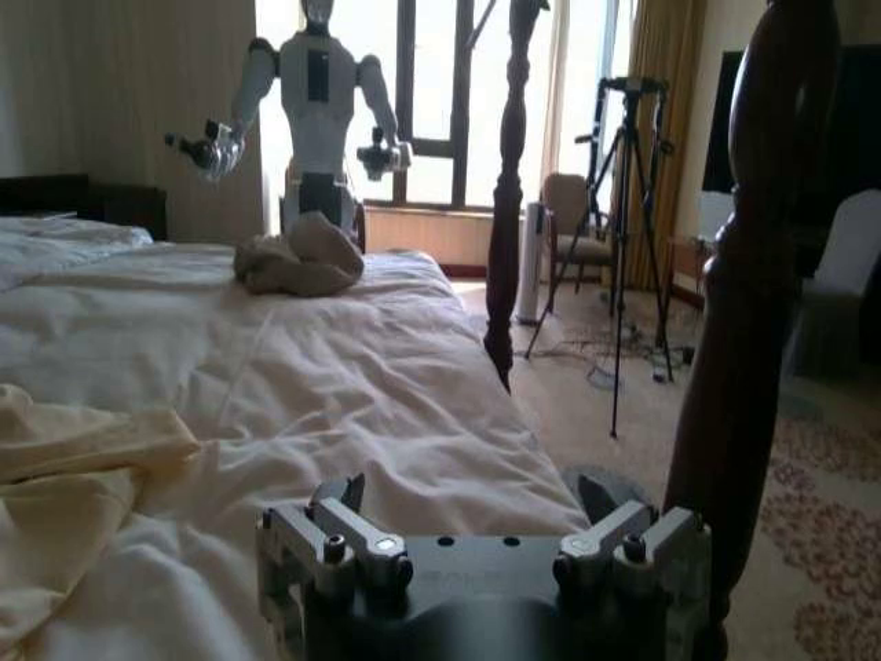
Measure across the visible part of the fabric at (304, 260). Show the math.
Real size ≈ 28.8 cm
Edges: (247, 287), (348, 240)
Apparent size = √((348 - 247)² + (287 - 240)²) = 111 px
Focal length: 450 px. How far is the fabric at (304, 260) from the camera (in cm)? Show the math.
Distance = focal length × real size / apparent size = 450 × 28.8 / 111 = 116.8 cm
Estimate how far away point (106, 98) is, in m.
2.975
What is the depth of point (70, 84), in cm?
291.8
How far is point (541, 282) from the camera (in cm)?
388.4
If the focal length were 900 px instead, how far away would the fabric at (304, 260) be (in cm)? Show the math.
Distance = focal length × real size / apparent size = 900 × 28.8 / 111 = 233.5 cm
